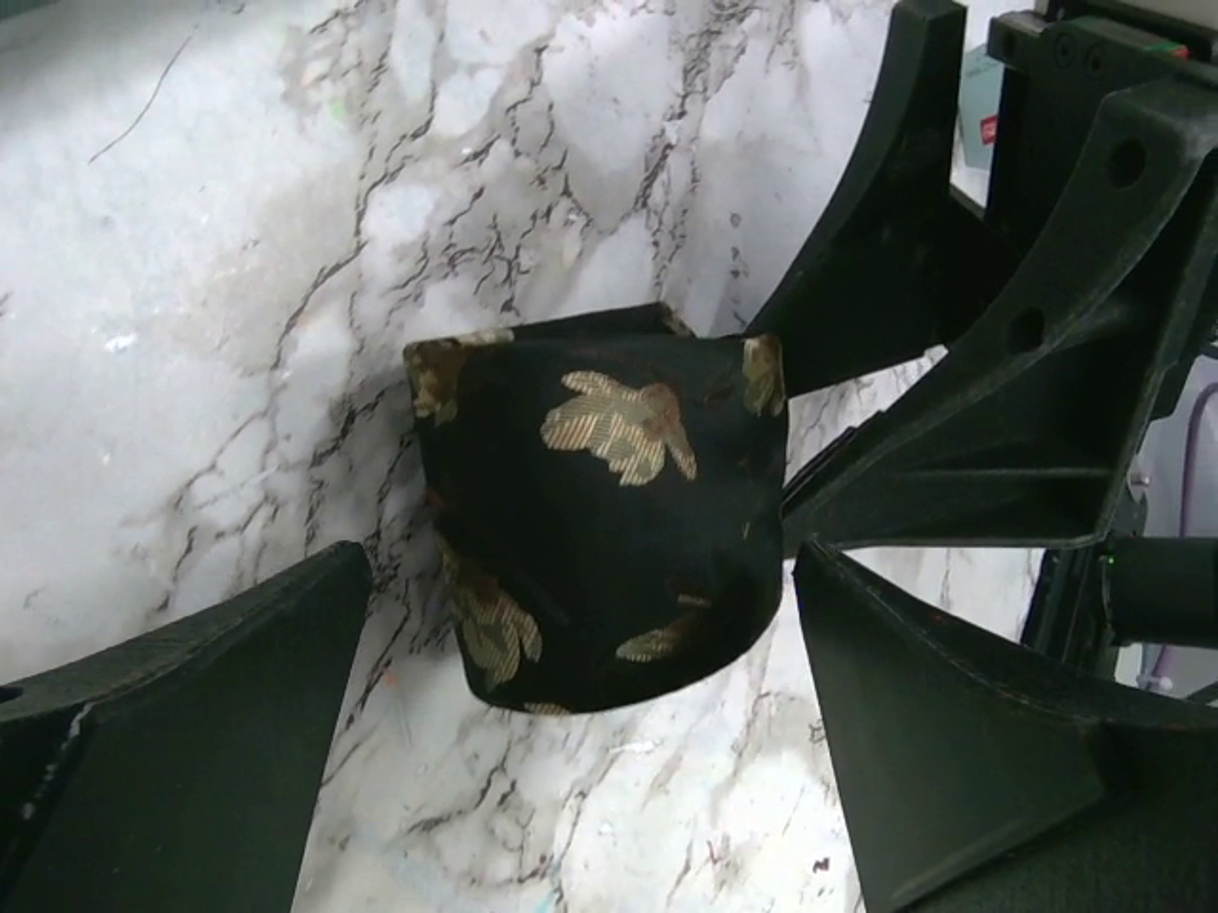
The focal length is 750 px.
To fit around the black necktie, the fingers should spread 7.2cm.
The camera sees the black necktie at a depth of 13.3cm.
